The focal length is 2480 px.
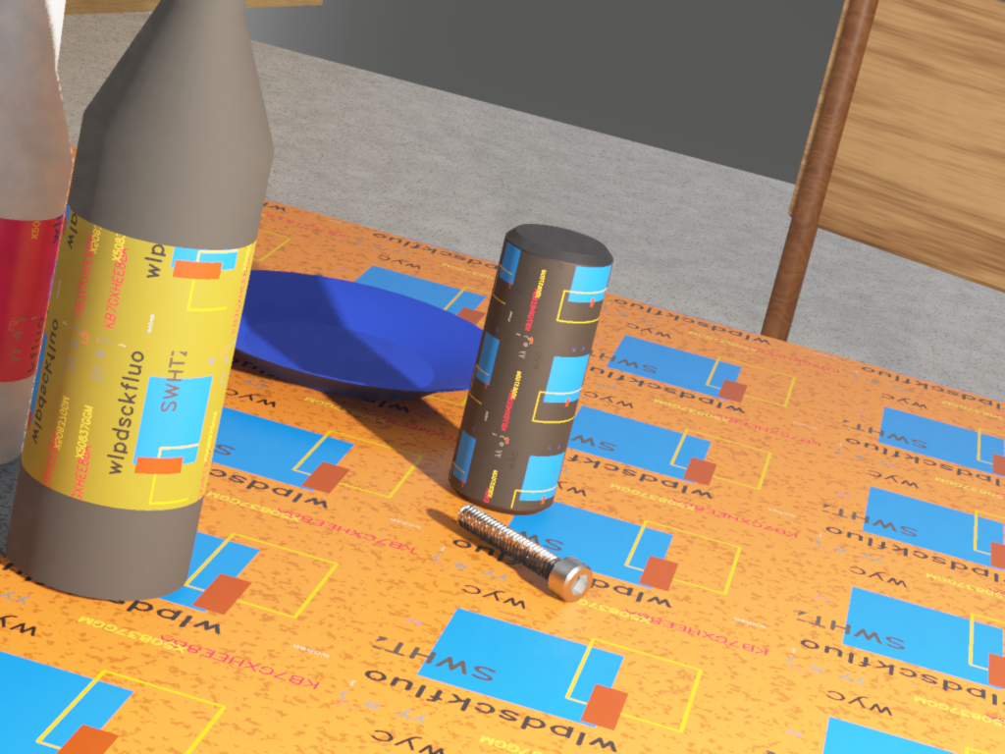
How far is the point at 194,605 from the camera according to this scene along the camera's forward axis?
101.8 centimetres

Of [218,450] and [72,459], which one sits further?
[218,450]

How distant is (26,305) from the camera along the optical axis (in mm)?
1085

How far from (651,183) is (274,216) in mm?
3729

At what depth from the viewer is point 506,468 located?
1.189 meters

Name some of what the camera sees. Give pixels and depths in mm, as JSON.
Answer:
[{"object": "can", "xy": [530, 368], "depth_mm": 1174}]

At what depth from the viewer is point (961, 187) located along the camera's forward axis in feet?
7.865

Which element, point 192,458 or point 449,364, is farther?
point 449,364

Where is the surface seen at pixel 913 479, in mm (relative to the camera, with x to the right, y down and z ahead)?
(232, 58, 1401)

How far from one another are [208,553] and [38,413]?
117 millimetres

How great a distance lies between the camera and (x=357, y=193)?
4640 mm

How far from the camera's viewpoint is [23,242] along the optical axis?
107.1 centimetres

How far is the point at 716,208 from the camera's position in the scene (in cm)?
522.3

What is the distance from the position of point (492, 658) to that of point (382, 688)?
6.8cm

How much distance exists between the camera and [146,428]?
0.977 meters

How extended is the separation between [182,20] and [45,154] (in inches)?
5.68

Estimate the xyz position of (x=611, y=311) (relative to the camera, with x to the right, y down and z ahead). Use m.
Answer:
(0.070, -0.042, 1.594)

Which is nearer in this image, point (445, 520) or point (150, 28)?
point (150, 28)
